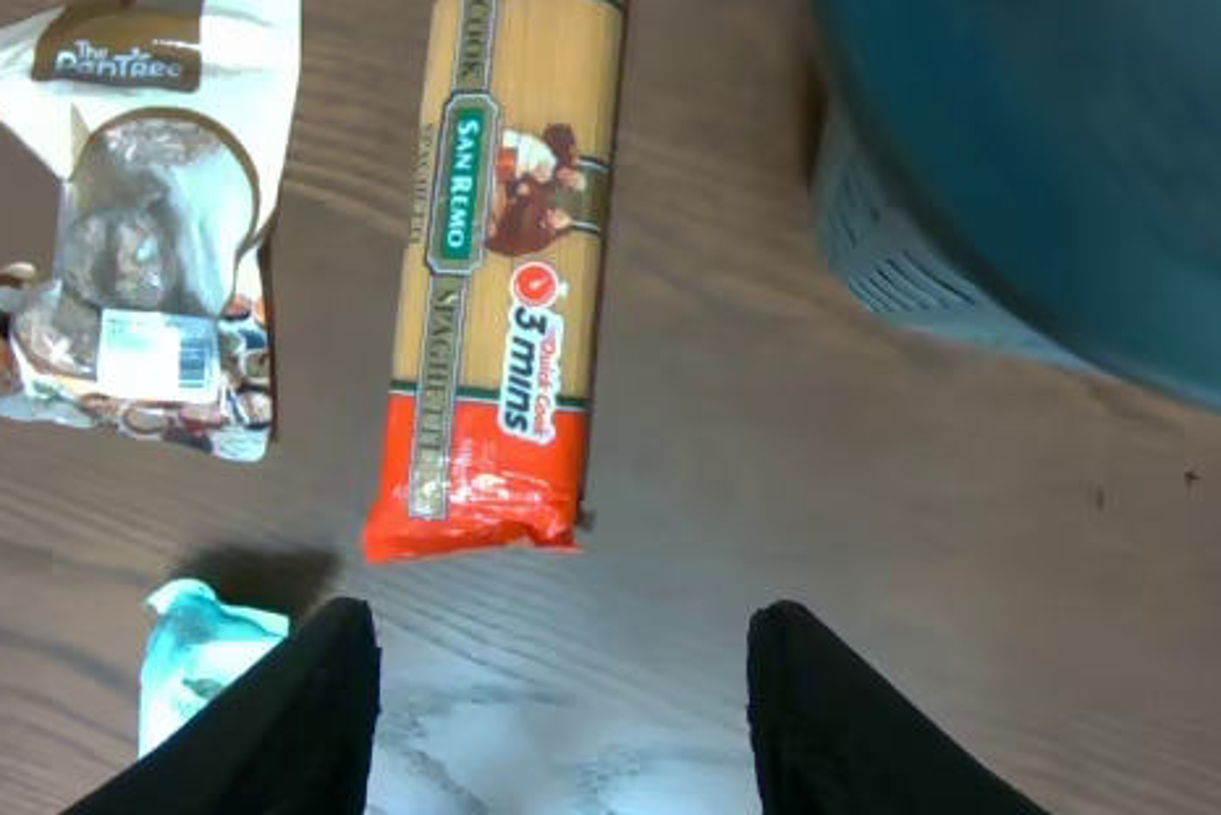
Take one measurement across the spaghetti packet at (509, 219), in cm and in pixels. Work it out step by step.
True span: about 8.4 cm
Edge pixels: (414, 208), (604, 230)
Span in the image = sqrt((604 - 414)^2 + (230 - 208)^2) = 191 px
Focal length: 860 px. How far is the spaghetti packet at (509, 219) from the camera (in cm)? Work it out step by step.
Distance = focal length * true span / span in the image = 860 * 8.4 / 191 = 37.8 cm
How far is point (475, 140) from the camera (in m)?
0.37
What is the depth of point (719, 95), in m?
0.39
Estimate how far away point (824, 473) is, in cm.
37.6
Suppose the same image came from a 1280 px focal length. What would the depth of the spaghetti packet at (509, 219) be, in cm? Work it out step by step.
Distance = focal length * true span / span in the image = 1280 * 8.4 / 191 = 56.3 cm
